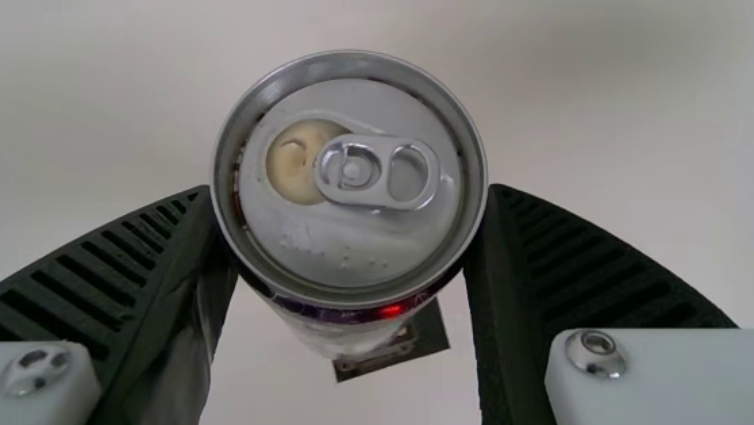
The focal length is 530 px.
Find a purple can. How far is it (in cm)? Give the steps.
Position in the image: (350, 195)
Edge pixels: (249, 282), (448, 89)
Apparent size = sqrt((448 - 249)^2 + (282 - 89)^2) = 277 px
Real size: about 5.9 cm
Depth = focal length * real size / apparent size = 530 * 5.9 / 277 = 11.3 cm
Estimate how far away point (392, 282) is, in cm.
10.4
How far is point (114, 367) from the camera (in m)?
0.073
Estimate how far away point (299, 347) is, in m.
0.303
